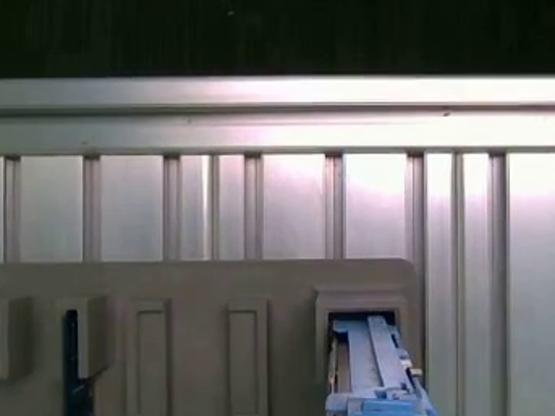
Of the spot at <298, 36> and the spot at <86, 177>, which is a longer way from the camera?
[a] the spot at <298, 36> [b] the spot at <86, 177>
[a]
I'd like the distance from the camera to the spot at <542, 222>.
[a] 0.64 m [b] 0.30 m [c] 0.44 m
[b]
Could you estimate how far the spot at <521, 191> is from the camera?
[a] 0.15 m [b] 0.30 m
[b]
Do you think the spot at <554, 50> or the spot at <516, 180> is closer to the camera?
[a] the spot at <516, 180> [b] the spot at <554, 50>
[a]
Let me know the depth of the spot at <207, 300>.
[a] 0.20 m [b] 0.13 m [c] 0.31 m [d] 0.46 m
[c]
Compute the norm of the vector from the spot at <554, 50> to the spot at <207, 300>.
[a] 0.93 m [b] 0.54 m [c] 0.31 m
[a]
